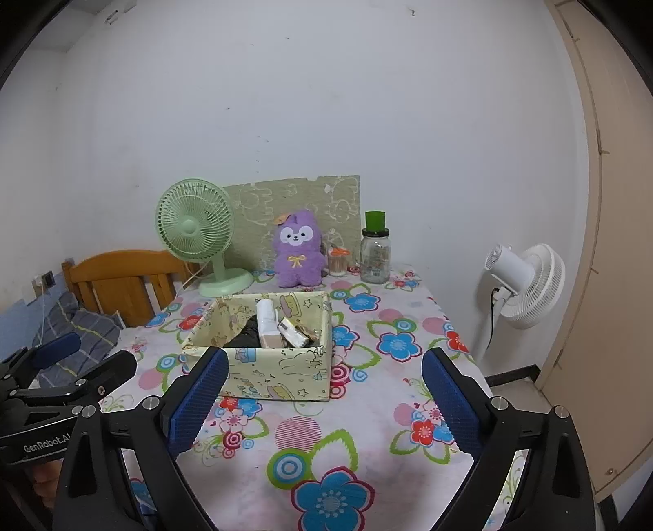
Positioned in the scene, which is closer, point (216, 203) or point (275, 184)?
point (216, 203)

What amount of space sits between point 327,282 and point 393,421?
45.1cm

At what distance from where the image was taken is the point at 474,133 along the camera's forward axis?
603 mm

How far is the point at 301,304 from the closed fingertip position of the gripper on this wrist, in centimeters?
29.4

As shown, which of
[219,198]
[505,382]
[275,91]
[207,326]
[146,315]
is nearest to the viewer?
[207,326]

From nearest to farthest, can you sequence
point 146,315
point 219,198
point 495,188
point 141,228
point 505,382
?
point 219,198 < point 495,188 < point 141,228 < point 146,315 < point 505,382

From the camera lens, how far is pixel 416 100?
579 millimetres

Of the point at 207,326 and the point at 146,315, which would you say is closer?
the point at 207,326

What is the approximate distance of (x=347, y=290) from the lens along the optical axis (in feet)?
2.092

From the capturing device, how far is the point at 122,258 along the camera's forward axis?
2.519 feet

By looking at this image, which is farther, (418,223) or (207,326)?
(418,223)

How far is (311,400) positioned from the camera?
324 millimetres

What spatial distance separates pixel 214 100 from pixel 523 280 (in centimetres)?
110.2

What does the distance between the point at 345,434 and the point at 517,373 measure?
1.325 meters

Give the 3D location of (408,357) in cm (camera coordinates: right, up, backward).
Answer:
(14.1, -12.9, -39.0)

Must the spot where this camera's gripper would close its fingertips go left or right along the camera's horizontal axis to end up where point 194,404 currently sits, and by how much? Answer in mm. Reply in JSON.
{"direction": "left", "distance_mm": 48}

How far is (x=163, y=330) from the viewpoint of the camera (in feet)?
1.623

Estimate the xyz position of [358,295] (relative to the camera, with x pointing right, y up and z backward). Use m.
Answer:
(0.083, -0.037, -0.606)

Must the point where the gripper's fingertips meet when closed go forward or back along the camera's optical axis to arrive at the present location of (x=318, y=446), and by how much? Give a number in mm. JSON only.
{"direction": "forward", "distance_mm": 124}

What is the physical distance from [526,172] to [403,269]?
617mm

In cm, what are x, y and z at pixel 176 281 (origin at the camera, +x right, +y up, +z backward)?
(-56.0, -0.5, -83.5)

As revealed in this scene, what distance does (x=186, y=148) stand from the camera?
2.128 feet

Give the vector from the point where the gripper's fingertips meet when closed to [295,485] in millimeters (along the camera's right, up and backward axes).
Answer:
(-33, -186, -75)

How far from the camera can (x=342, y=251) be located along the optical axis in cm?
67.7

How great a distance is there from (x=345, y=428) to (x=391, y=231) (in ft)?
1.999

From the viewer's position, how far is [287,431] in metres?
0.275

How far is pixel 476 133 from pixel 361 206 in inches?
18.67
